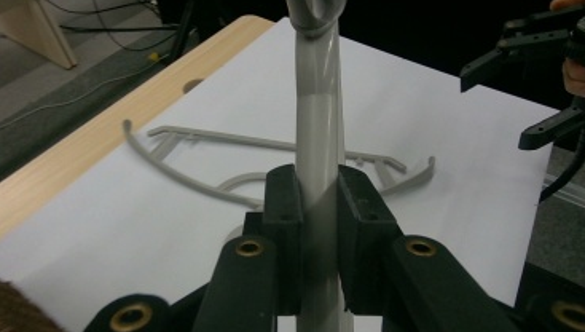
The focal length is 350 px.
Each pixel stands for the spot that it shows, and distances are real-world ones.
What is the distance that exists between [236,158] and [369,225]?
1.287 feet

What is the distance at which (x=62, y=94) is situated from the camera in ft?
4.967

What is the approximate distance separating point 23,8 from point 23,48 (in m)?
0.370

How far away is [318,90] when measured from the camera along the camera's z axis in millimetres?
107

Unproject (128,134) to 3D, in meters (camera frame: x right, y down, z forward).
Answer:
(-0.223, -0.042, 0.464)

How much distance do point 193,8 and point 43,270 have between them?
1367mm

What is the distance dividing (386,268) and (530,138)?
24.1 centimetres

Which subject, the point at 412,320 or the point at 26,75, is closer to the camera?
the point at 412,320

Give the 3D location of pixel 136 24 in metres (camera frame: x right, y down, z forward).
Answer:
(-0.847, -0.765, 1.854)

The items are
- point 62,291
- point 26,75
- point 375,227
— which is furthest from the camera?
point 26,75

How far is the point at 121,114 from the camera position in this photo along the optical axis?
52.7cm

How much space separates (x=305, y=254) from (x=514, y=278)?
374 mm

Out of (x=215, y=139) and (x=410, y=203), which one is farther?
(x=215, y=139)

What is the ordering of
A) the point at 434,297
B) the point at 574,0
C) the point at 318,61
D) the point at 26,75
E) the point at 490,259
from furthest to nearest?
the point at 26,75 > the point at 490,259 > the point at 574,0 > the point at 318,61 > the point at 434,297

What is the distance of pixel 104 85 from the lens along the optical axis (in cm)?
156.5

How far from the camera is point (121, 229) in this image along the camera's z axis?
1.271 ft

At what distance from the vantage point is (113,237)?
1.251ft

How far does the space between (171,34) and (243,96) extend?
1542 millimetres

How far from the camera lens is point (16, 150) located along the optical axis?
1314 mm

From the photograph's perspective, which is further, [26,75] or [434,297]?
[26,75]

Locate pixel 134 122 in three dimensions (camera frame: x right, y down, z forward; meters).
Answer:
(-0.239, -0.066, 0.518)

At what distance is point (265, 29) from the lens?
69.0 cm

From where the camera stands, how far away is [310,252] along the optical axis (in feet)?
0.318
